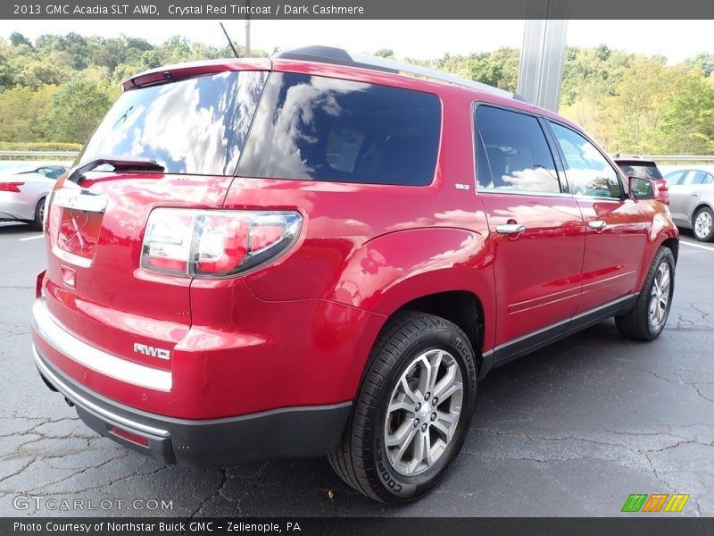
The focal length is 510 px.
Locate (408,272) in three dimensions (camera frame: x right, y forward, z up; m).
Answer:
(0.20, 2.02, -0.02)

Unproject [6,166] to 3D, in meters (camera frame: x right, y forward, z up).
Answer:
(-7.24, 10.54, 2.09)

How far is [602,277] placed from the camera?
11.6ft

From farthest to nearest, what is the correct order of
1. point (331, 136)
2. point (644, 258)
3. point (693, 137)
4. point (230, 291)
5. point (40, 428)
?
point (693, 137)
point (644, 258)
point (40, 428)
point (331, 136)
point (230, 291)

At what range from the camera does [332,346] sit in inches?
71.1

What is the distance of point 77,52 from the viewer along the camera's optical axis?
62125mm

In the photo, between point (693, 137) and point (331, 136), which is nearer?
point (331, 136)

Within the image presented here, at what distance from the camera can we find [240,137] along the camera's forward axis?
5.82ft

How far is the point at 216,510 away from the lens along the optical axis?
7.09 feet

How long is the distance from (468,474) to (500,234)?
3.85ft

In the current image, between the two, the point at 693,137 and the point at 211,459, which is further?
the point at 693,137

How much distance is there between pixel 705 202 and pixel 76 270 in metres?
11.8

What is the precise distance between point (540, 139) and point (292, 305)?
2.13 metres

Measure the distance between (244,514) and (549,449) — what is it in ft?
5.15

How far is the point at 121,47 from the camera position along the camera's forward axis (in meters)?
41.1

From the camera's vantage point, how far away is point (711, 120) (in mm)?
34750

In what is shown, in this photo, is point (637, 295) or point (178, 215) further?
point (637, 295)

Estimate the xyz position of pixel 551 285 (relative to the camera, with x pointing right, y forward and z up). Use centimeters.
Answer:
(114, 299, -10)

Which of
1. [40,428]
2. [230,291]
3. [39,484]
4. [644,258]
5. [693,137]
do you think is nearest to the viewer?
[230,291]

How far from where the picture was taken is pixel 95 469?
243 cm

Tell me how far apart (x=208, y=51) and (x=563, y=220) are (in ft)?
8.55

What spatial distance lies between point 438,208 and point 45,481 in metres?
2.16

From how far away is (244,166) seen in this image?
173 cm
